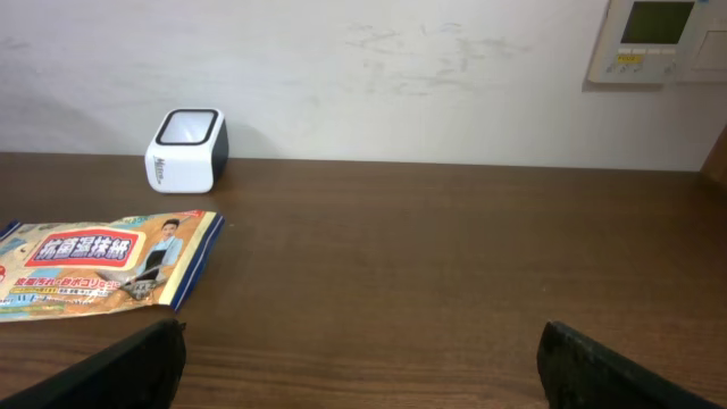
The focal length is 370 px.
[request] quick check: the packet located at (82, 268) left or right of the tool tip
[reply] I'm going with left.
[request] Approach-axis distance from fingertips to the packet, please.
[reply] About 0.199 meters.
